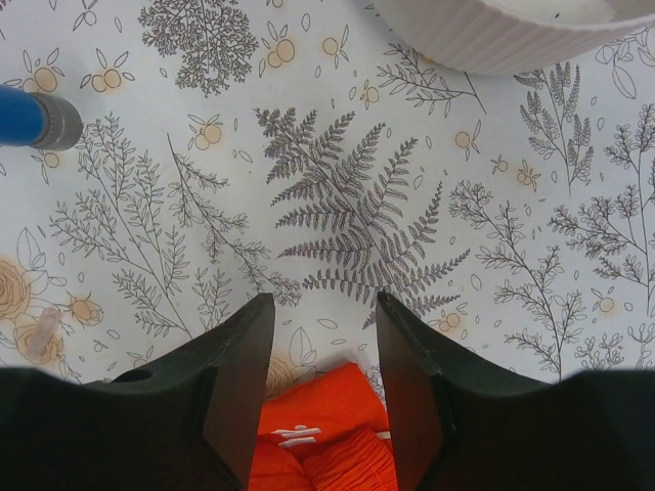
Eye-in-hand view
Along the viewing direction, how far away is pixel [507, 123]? 8.7 inches
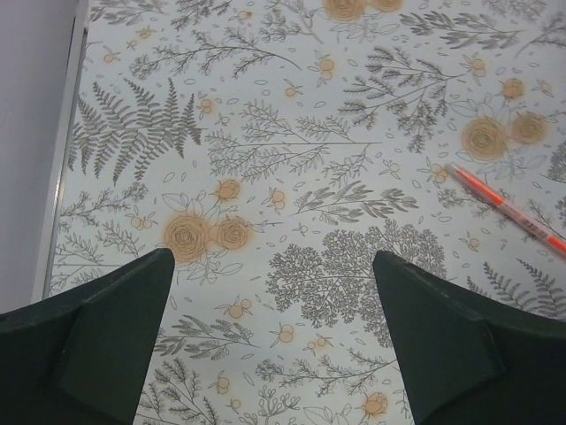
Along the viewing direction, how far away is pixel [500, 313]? 3.2 inches
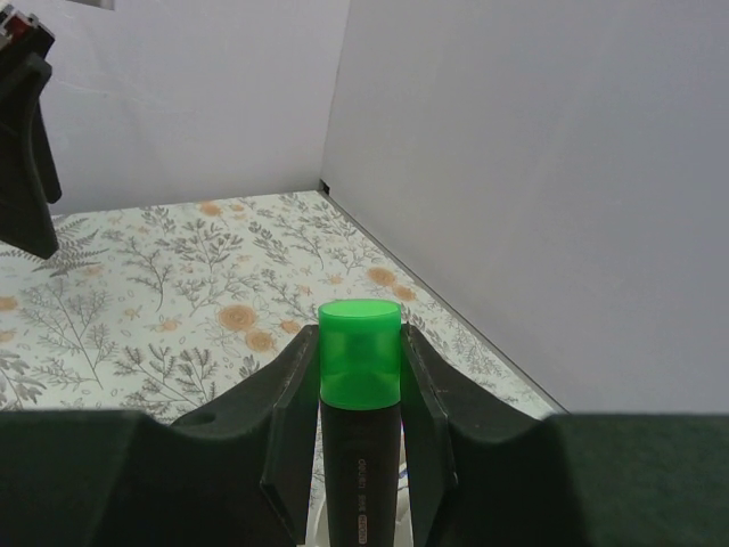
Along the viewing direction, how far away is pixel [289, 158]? 29.2 inches
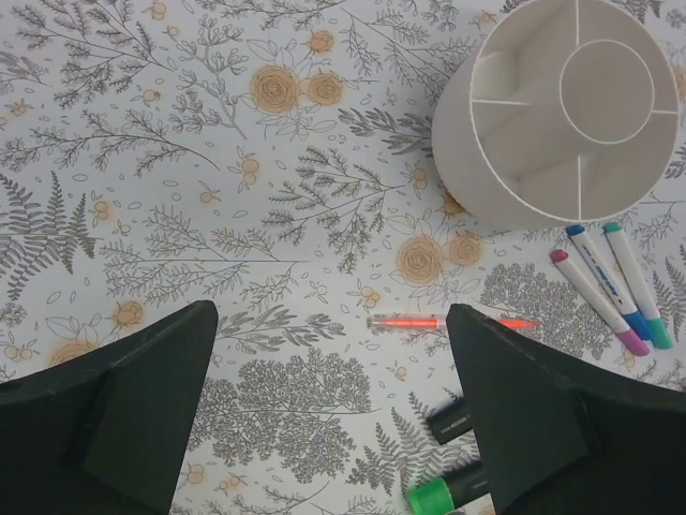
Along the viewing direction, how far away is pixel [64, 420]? 2.7 inches
